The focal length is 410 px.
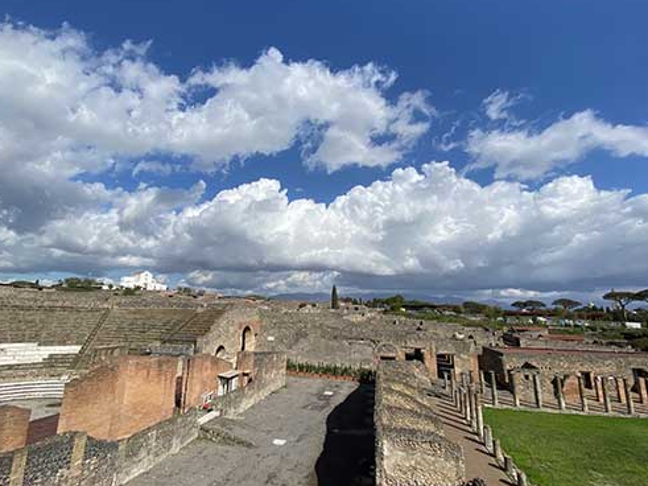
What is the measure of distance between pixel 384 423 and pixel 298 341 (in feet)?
63.1

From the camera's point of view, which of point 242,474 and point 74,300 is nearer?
point 242,474

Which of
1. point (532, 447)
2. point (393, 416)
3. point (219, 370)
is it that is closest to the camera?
point (393, 416)

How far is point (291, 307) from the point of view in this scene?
52.2 meters

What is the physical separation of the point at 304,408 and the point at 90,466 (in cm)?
1201

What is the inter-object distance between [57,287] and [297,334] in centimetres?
5300

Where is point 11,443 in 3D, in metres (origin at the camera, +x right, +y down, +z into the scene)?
(-8.94, 5.73, 11.41)

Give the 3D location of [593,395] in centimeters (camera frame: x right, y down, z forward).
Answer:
(1886, 1076, 3019)

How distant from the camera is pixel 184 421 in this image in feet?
46.6

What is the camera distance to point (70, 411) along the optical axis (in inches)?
553

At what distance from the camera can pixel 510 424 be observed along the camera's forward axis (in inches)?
841

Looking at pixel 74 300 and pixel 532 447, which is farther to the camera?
pixel 74 300

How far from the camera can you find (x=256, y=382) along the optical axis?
69.2 ft

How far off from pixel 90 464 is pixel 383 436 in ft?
25.1

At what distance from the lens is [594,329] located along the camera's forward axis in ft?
195

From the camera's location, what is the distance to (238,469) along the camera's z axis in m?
12.8

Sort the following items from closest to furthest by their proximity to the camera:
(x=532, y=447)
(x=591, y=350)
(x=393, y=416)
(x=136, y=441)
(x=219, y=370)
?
(x=136, y=441) → (x=393, y=416) → (x=532, y=447) → (x=219, y=370) → (x=591, y=350)

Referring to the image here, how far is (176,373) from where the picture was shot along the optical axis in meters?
17.8

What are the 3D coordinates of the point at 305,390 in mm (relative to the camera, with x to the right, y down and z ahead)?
(-1194, 9031, 25263)

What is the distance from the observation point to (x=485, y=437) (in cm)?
1729

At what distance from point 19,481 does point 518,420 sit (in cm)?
2205

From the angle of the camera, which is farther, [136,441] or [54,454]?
[136,441]

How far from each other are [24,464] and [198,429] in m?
7.27
